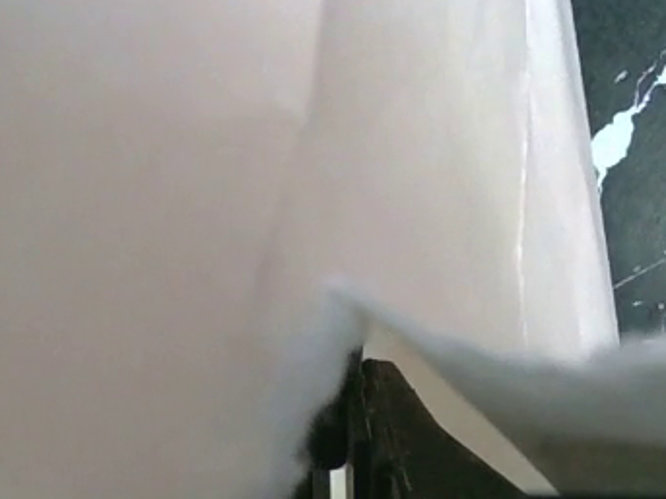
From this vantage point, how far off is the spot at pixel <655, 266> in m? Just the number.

0.240

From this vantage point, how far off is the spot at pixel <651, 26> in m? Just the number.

0.244

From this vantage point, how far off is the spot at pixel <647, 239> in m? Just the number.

0.241

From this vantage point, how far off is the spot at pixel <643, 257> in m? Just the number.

0.241

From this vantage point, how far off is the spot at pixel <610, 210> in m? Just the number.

0.246

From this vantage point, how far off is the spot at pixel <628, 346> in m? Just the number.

0.234

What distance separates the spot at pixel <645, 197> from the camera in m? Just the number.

0.242

